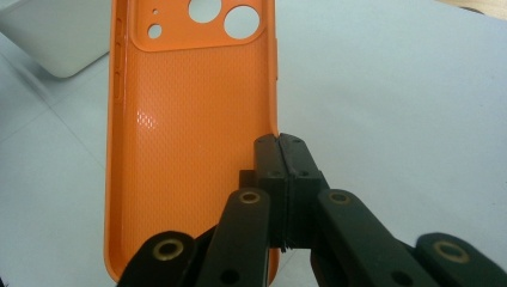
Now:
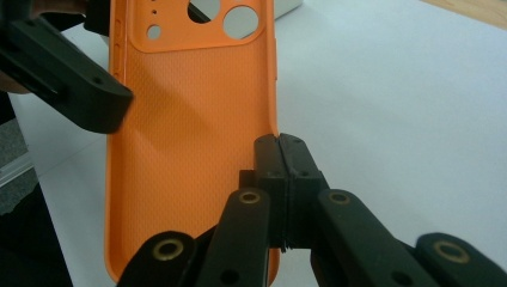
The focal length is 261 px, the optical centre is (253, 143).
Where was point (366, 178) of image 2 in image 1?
hidden
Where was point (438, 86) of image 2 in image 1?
[331, 43]
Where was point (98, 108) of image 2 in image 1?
moved
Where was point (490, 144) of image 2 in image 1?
[370, 87]
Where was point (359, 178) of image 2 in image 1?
hidden
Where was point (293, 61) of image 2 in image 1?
hidden
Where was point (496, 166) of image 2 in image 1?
[372, 105]
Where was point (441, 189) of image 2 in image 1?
[326, 130]
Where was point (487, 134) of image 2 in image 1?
[368, 79]
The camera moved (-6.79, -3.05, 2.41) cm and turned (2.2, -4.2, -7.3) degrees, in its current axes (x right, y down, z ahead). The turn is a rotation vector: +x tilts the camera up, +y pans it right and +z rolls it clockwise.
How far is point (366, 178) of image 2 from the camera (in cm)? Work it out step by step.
In image 1: hidden, so can't triangulate
Estimated depth ≈ 22.3 cm
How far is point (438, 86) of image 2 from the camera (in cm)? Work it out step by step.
In image 1: (331, 43)
Lens distortion: small
Corrected for the turn = (331, 43) rotated by (-2.2, 4.2, 7.3) degrees = (363, 64)
Shift in x = 363 - 438 = -75 px
Pixels from centre = 363 - 253 = 110 px
Depth = (focal length · move right - pixels from centre · move ahead) / shift = (261 · (-6.79) - 110 · 2.41) / (-75) = (-1772.19 - 265.1) / (-75) = -2037.29 / (-75) = 27.2 cm
